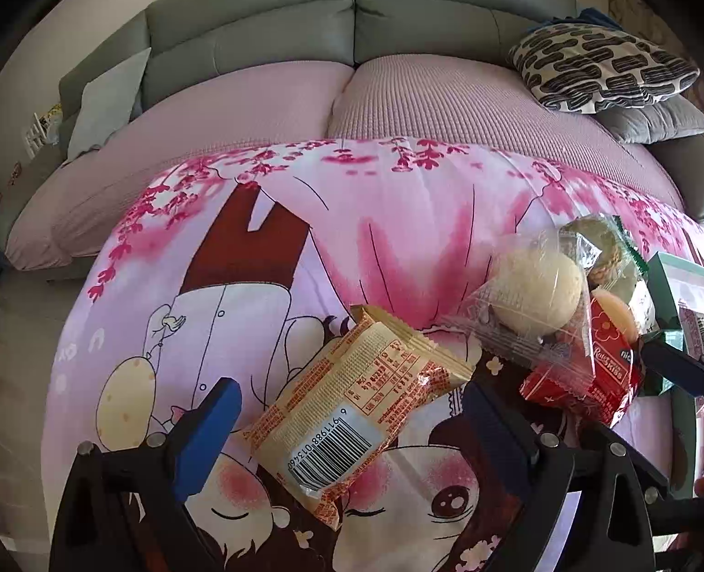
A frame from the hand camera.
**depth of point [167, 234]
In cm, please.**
Roughly 19.9 cm

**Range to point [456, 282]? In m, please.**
Roughly 0.166 m

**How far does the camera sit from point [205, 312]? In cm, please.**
Roughly 15.3 cm

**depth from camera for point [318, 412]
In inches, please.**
Roughly 3.9 in

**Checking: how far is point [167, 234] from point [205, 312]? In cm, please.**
Roughly 10.1 cm

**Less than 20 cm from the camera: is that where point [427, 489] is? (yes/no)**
Yes

